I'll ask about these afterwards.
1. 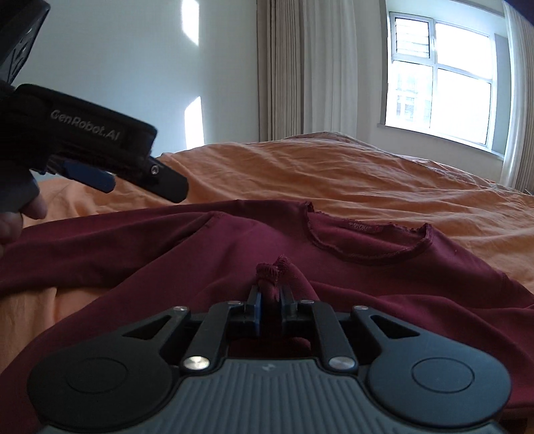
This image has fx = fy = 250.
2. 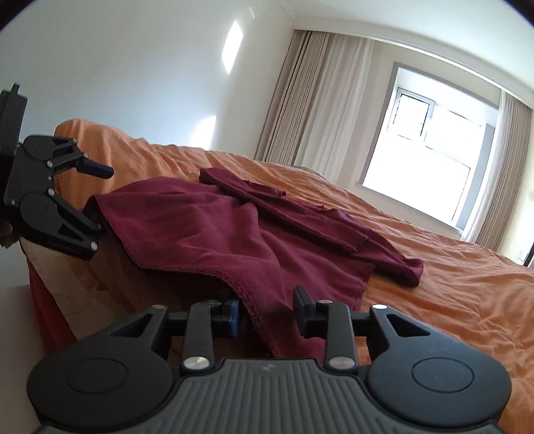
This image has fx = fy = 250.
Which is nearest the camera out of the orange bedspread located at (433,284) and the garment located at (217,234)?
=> The garment.
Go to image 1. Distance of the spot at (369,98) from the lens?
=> 2.10 m.
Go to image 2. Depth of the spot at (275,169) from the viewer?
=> 0.88 m.
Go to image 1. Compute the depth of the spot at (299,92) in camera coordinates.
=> 2.35 m.
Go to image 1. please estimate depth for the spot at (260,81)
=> 2.46 m.
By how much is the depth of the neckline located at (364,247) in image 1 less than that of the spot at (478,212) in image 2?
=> 1.74 m.
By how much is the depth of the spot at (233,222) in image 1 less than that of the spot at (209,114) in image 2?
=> 1.92 m.
